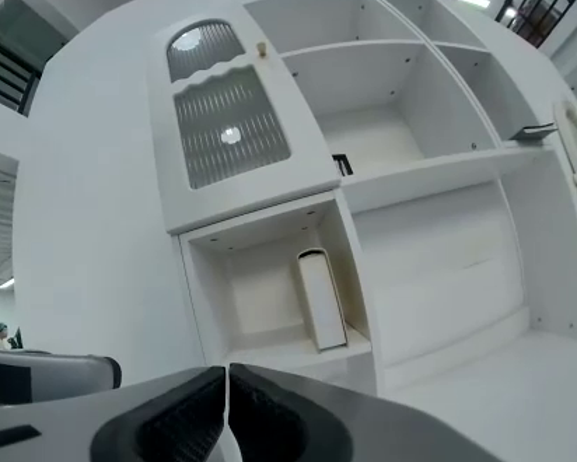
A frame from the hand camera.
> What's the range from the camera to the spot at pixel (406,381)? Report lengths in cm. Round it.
50
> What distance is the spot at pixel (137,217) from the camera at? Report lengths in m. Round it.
0.60
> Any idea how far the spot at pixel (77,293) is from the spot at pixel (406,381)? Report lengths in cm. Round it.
117
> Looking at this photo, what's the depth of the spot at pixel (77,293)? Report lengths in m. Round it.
0.53
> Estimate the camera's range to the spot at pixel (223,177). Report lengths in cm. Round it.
34
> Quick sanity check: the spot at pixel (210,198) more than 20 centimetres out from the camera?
Yep
